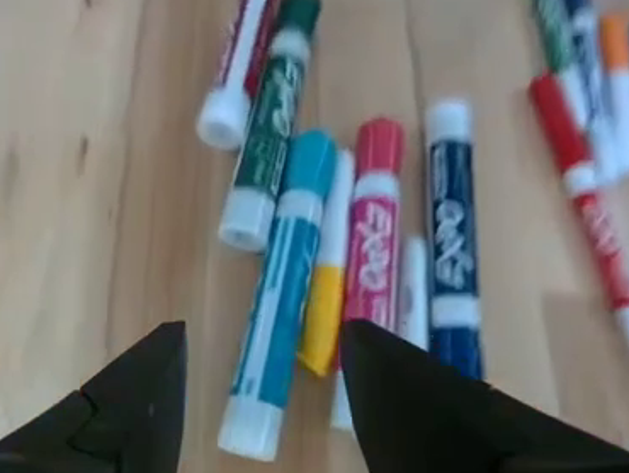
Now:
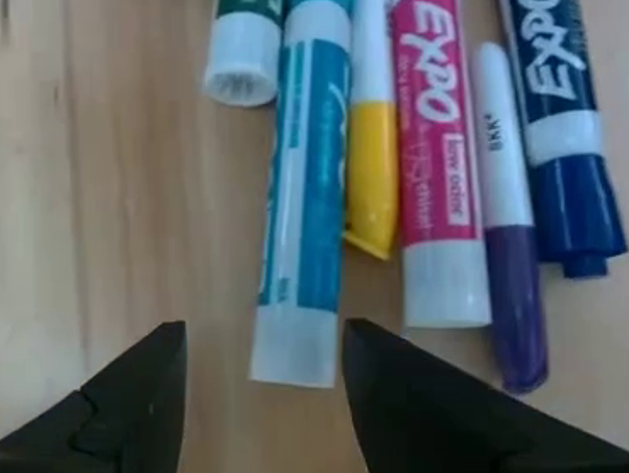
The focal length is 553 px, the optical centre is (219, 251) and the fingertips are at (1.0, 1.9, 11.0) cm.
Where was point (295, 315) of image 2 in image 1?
[255, 405]
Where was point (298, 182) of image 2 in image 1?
[271, 312]
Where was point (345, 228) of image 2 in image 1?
[299, 350]
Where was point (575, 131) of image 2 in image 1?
[462, 310]
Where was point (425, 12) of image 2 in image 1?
[374, 211]
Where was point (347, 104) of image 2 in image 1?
[313, 265]
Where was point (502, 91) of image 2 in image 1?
[419, 271]
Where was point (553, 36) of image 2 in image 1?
[455, 242]
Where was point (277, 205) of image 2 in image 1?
[255, 325]
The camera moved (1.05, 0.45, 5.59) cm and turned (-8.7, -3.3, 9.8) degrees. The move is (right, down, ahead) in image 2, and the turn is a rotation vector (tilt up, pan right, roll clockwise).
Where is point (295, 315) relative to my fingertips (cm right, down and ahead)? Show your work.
Match in image 1: (255, 405)
Lens distortion: small
Corrected for the turn = (255, 405) rotated by (8.7, 3.3, -9.8) degrees = (304, 308)
Shift in x = 304 − 295 = 9 px, too small to triangulate
Depth by eye ≈ 11.8 cm
Right of the camera = (x − centre x) × depth / focal length = (295 − 219) × 11.8 / 553 = 1.6 cm
Down from the camera = (y − centre y) × depth / focal length = (315 − 251) × 11.8 / 553 = 1.4 cm
From the fingertips = (right, down, depth) − fingertips = (1.6, 1.4, 11.8) − (1.0, 1.9, 11.0) = (0.6, -0.5, 0.8) cm
Is that point where the fingertips would close? maybe
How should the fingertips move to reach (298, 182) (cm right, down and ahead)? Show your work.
Match in image 1: (271, 312)
Lens distortion: small
Corrected for the turn = (271, 312) rotated by (8.7, 3.3, -9.8) degrees = (305, 216)
Shift in y = 216 − 182 = 34 px
Pixels from centre = 216 − 251 = -35 px
Depth = (focal length × move down − pixels from centre × move ahead) / shift = (553 × 0.45 − (-35) × 5.59) / 34 = (248.85 − (-195.65)) / 34 = 444.5 / 34 = 13.1 cm
Right of the camera = (x − centre x) × depth / focal length = (298 − 219) × 13.1 / 553 = 1.9 cm
Down from the camera = (y − centre y) × depth / focal length = (182 − 251) × 13.1 / 553 = -1.6 cm
From the fingertips = (right, down, depth) − fingertips = (1.9, -1.6, 13.1) − (1.0, 1.9, 11.0) = (0.9, -3.5, 2.1) cm
Is that point where the fingertips would close? no
